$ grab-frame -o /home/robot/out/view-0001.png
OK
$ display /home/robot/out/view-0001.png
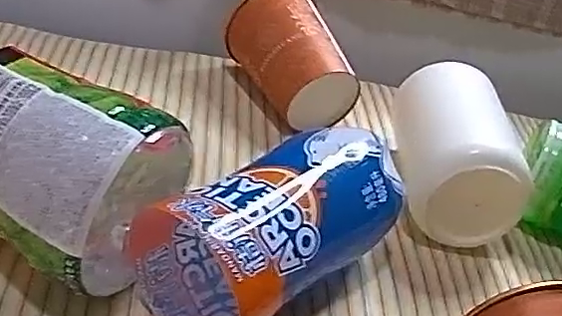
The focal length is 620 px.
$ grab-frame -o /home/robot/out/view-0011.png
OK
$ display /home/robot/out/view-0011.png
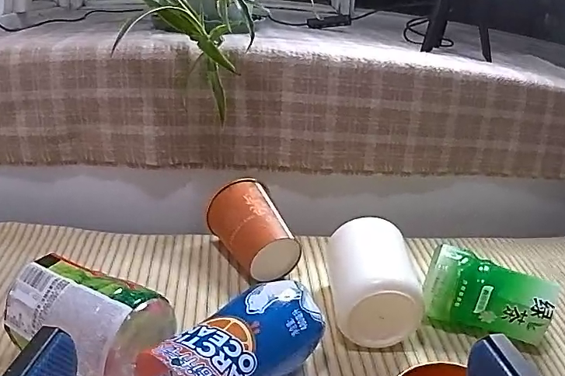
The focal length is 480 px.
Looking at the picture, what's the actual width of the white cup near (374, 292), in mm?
68
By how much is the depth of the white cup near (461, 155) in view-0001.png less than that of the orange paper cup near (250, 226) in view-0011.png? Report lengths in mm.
131
